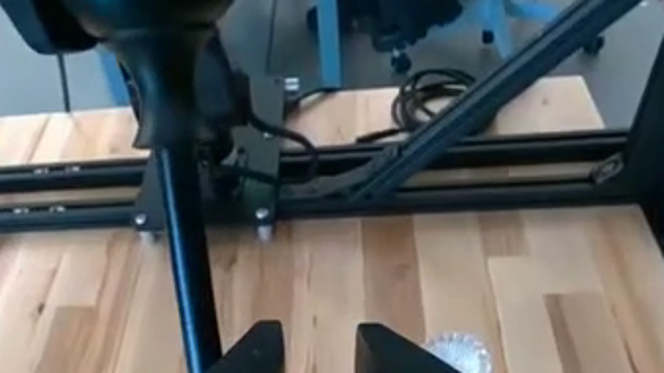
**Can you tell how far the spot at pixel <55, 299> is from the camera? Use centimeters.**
Measured from the camera, the spot at pixel <55, 299> is 50.9 cm away.

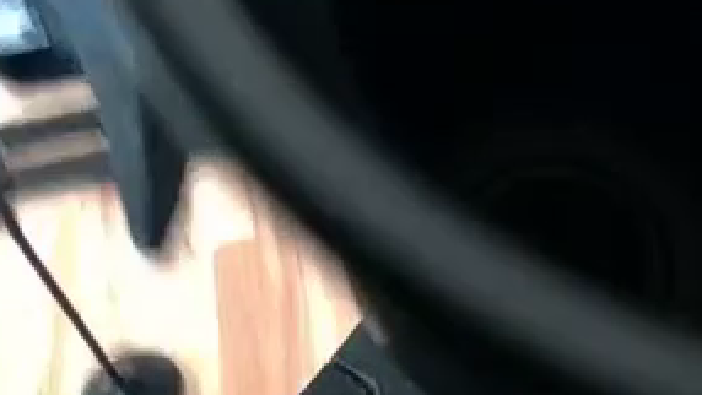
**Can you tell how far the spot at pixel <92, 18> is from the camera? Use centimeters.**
Measured from the camera, the spot at pixel <92, 18> is 19.7 cm away.

